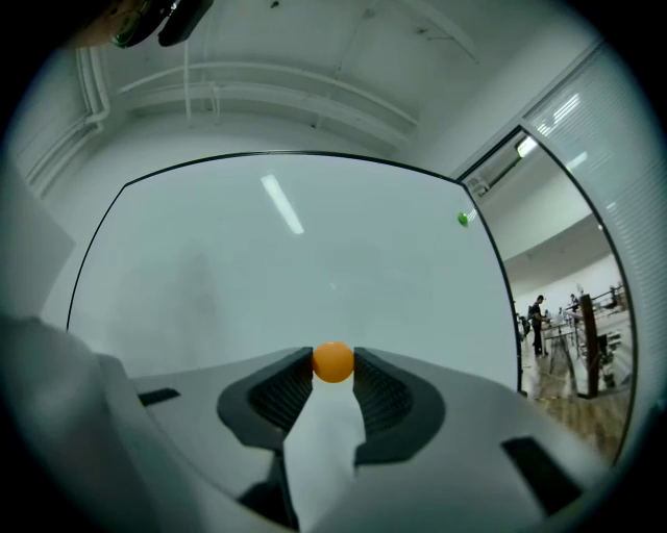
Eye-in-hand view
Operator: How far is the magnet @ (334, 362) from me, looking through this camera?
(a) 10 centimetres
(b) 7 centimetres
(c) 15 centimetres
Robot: (a) 10 centimetres
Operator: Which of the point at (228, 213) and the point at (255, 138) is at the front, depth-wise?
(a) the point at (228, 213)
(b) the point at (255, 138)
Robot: (a) the point at (228, 213)
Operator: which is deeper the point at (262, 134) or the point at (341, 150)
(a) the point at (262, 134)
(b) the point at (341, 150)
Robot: (b) the point at (341, 150)
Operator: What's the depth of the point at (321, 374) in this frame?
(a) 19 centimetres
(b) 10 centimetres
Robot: (b) 10 centimetres
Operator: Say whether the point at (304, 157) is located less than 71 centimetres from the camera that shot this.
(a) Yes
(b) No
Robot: (a) Yes
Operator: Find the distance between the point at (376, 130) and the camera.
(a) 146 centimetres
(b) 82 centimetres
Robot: (a) 146 centimetres
